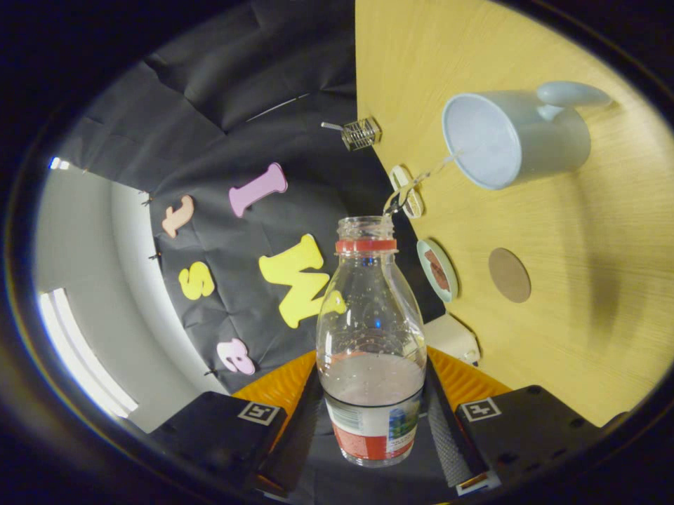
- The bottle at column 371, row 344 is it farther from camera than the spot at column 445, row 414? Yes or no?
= yes
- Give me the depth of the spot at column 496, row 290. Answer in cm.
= 32.3
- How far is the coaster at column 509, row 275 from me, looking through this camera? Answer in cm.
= 26.8
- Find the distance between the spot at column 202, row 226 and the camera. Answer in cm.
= 99.9
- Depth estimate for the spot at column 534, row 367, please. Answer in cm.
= 22.9
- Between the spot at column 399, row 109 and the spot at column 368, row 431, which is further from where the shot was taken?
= spot at column 399, row 109
